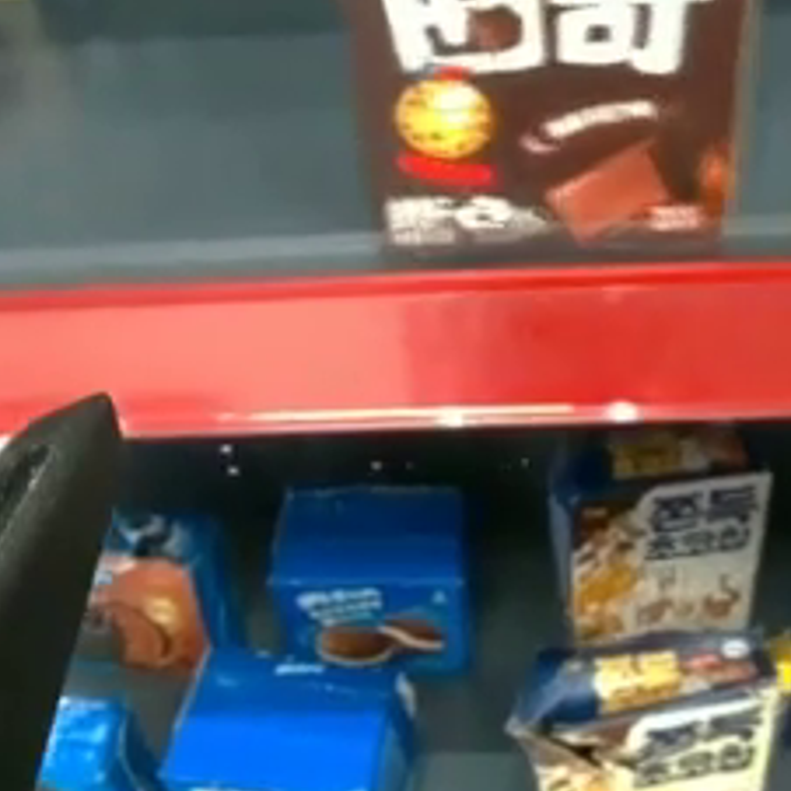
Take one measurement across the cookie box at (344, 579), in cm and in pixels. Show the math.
Real size ≈ 10.2 cm
Opposite edges: (271, 579), (463, 579)
Apparent size = 463 - 271 = 192 px
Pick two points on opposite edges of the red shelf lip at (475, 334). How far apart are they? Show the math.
Real size ≈ 4.0 cm
Opposite edges: (473, 272), (479, 426)
Apparent size = √((479 - 473)² + (426 - 272)²) = 154 px
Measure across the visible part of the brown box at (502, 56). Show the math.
Real size ≈ 8.8 cm
Opposite edges: (355, 56), (750, 56)
Apparent size = 750 - 355 = 395 px
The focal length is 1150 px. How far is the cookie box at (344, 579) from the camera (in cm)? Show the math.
Depth = focal length × real size / apparent size = 1150 × 10.2 / 192 = 61.1 cm
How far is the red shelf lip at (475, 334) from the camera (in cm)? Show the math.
Depth = focal length × real size / apparent size = 1150 × 4.0 / 154 = 29.9 cm
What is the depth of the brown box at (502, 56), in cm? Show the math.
Depth = focal length × real size / apparent size = 1150 × 8.8 / 395 = 25.6 cm
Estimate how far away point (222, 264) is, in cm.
29.3
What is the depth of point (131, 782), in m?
0.565
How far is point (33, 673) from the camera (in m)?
0.102
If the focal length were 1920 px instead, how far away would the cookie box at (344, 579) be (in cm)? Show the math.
Depth = focal length × real size / apparent size = 1920 × 10.2 / 192 = 102.0 cm
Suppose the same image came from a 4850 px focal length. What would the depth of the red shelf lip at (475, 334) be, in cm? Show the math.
Depth = focal length × real size / apparent size = 4850 × 4.0 / 154 = 126.0 cm
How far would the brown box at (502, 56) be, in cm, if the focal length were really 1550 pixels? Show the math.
Depth = focal length × real size / apparent size = 1550 × 8.8 / 395 = 34.5 cm
